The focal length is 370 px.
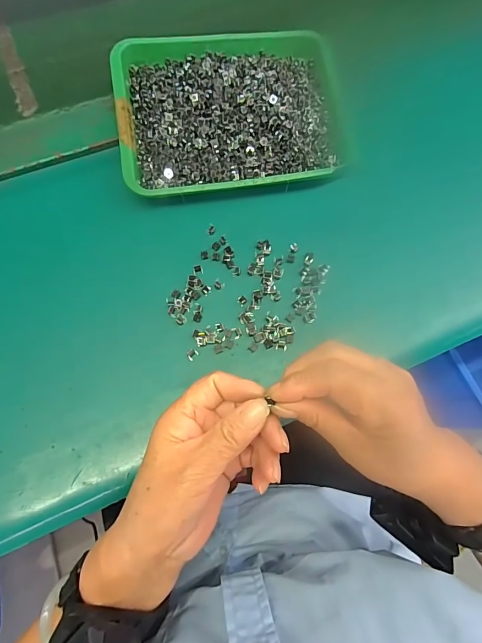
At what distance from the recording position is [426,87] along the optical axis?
2.463ft

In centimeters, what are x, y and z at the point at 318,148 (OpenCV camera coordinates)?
(7.6, -16.8, 35.7)

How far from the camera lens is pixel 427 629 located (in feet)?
0.68

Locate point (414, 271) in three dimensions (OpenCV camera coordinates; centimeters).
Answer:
(40.1, -11.6, 85.3)

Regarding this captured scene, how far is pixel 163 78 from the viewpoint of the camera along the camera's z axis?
35.2 cm

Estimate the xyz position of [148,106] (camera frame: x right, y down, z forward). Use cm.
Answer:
(-8.6, -20.2, 34.5)

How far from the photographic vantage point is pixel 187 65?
0.36 meters

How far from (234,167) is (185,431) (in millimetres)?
231

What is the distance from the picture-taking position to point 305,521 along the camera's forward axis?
1.321ft

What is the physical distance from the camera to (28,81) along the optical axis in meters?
0.38

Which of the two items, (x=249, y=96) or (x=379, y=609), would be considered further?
(x=249, y=96)

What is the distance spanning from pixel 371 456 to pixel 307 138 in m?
0.29

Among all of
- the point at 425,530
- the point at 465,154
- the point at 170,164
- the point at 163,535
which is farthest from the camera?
the point at 465,154

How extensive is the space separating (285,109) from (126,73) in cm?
16.0

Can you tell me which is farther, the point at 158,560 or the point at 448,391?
the point at 448,391

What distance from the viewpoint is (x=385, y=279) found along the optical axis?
91.2 centimetres

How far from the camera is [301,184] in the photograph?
13.44 inches

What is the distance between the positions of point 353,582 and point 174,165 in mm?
355

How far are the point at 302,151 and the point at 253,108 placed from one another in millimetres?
60

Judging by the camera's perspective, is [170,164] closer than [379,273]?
Yes

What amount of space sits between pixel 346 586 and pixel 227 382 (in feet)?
0.51

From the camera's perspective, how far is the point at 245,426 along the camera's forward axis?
221 millimetres

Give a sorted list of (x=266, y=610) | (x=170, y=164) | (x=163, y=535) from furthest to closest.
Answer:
(x=170, y=164) > (x=266, y=610) > (x=163, y=535)
